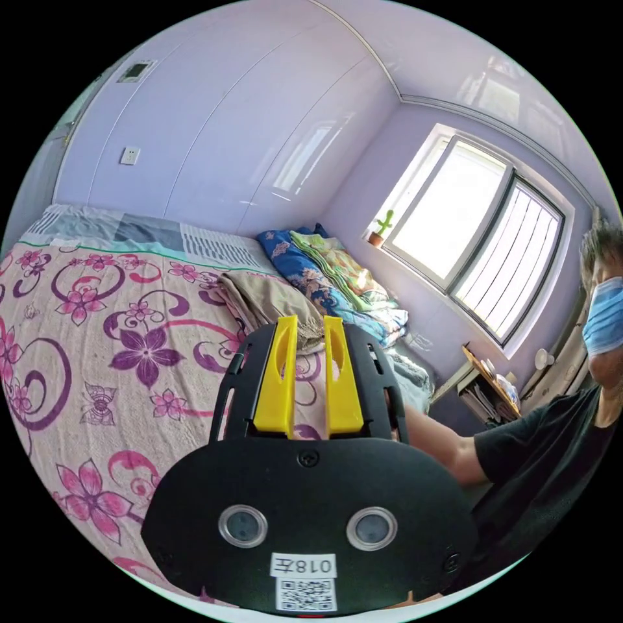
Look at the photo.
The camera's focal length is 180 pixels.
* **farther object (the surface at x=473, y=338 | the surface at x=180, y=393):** surface at x=473, y=338
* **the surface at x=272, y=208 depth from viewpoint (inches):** 59
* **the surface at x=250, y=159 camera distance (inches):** 41
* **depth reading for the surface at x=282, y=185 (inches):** 55
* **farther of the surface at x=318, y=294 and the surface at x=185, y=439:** surface at x=318, y=294
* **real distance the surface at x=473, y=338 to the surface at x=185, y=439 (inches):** 72
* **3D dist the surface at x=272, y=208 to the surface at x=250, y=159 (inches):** 20
